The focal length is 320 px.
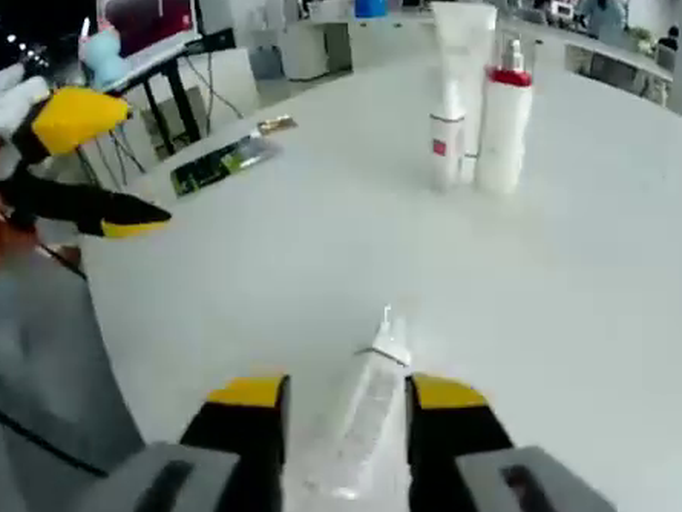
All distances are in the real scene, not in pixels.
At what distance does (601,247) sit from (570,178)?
0.118 meters

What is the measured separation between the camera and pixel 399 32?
2221 mm

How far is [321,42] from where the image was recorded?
3254 mm

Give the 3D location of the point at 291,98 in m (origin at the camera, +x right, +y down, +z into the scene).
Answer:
(-0.104, -0.327, 0.610)

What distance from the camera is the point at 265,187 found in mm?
359

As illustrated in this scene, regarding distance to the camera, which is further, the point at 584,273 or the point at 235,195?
the point at 235,195

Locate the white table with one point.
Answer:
(629, 259)

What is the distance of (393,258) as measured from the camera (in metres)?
0.255

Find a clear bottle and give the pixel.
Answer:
(357,410)

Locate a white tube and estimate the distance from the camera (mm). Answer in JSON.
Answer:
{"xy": [452, 89], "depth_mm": 239}

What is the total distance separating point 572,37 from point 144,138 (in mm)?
3173

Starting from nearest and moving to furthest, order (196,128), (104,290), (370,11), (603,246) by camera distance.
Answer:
(603,246) < (104,290) < (196,128) < (370,11)

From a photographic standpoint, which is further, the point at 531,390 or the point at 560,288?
the point at 560,288

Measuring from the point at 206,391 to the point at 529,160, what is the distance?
41.1 centimetres

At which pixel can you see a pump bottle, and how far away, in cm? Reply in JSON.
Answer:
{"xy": [506, 120], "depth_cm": 23.5}

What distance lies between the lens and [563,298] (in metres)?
0.201

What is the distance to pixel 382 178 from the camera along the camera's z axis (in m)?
0.340

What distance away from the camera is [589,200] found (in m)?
0.272

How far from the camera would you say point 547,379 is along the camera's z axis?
16.2 centimetres

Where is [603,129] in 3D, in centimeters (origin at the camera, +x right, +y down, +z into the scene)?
(46.0, -21.2, 39.0)

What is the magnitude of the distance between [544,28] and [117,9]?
3269 millimetres
